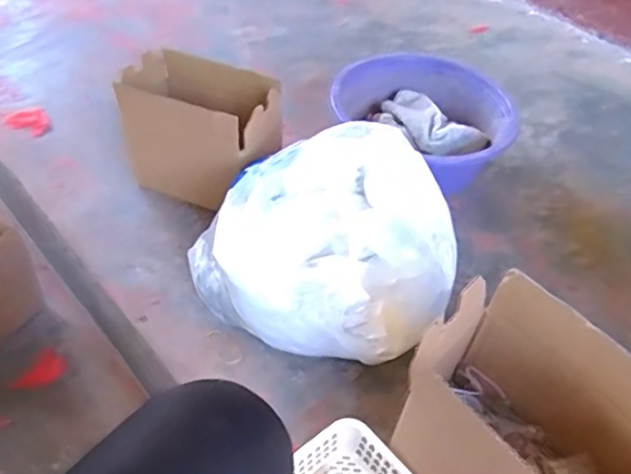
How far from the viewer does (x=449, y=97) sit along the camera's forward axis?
106.9cm

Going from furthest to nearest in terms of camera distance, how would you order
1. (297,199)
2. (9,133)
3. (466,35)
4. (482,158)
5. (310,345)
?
(466,35)
(9,133)
(482,158)
(297,199)
(310,345)

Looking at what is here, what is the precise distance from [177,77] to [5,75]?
46.3cm

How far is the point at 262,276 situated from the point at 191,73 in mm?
344

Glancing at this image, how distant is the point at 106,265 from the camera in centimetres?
86.0

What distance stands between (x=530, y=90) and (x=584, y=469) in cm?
80.5

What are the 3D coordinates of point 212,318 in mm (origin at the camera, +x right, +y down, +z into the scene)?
(-133, 105, 785)

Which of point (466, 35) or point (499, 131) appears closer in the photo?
point (499, 131)

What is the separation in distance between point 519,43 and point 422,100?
0.461 metres

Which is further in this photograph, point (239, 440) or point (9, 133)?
point (9, 133)

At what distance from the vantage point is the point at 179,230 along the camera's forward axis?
0.885 meters

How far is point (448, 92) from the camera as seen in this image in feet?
3.510

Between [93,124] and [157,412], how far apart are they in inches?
29.94

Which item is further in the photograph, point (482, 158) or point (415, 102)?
point (415, 102)

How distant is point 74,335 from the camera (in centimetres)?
96.2

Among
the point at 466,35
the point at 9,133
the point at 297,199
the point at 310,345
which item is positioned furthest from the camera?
the point at 466,35

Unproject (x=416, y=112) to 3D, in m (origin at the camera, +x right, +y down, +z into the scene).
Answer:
(0.165, -0.204, 1.003)

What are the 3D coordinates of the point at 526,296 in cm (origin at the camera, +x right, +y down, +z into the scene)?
(19.9, 5.6, 57.8)

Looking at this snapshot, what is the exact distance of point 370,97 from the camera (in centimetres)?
103.0

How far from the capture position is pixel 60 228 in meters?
0.889

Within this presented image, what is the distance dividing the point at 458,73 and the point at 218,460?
841 millimetres

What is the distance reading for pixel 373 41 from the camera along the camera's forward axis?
1.311m

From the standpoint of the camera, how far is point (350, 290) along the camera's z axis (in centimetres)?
66.5
